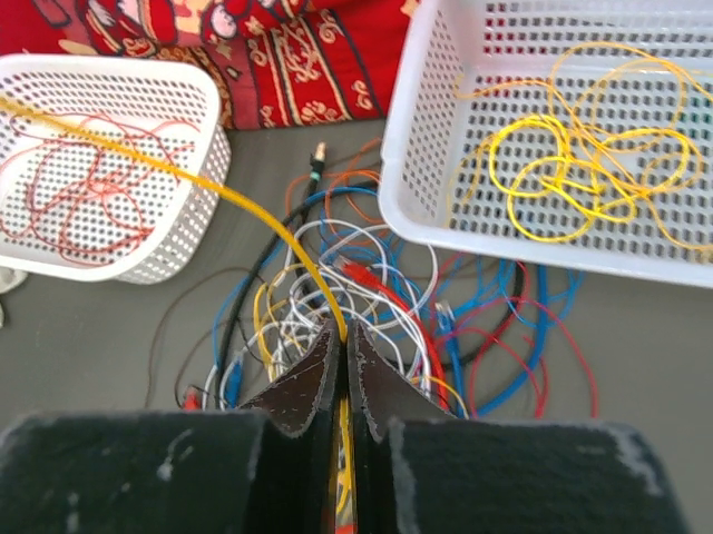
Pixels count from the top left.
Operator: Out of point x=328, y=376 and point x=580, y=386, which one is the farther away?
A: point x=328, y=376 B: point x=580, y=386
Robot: B
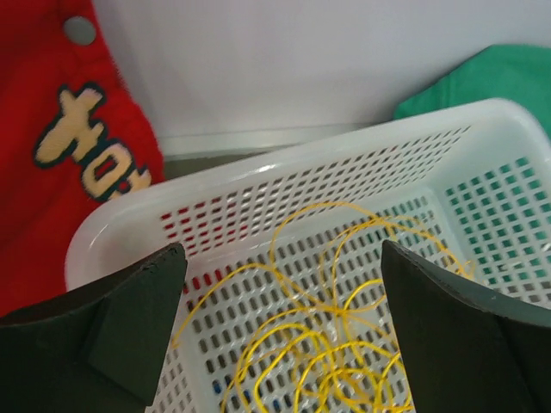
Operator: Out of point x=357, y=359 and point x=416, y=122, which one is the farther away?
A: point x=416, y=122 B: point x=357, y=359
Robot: B
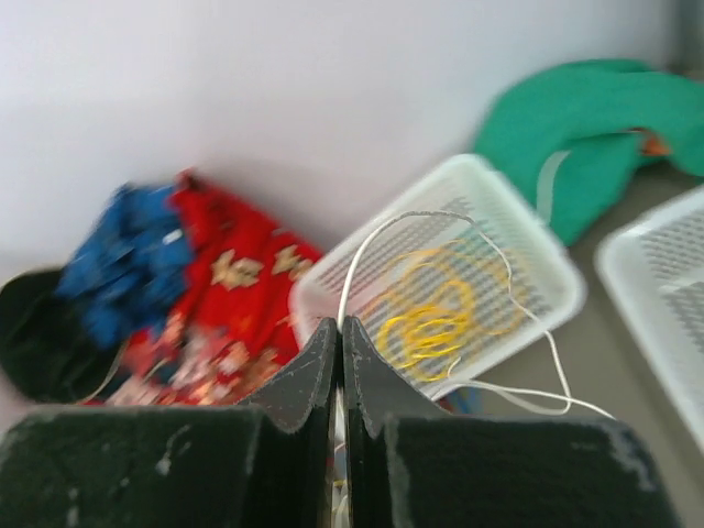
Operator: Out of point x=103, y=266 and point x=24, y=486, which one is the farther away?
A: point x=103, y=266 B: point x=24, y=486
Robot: A
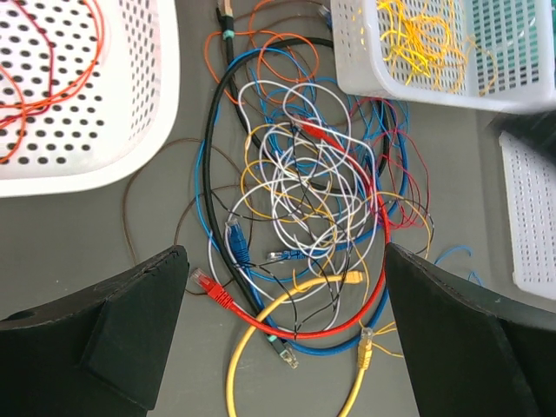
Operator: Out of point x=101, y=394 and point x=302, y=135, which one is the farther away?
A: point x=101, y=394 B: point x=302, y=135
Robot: B
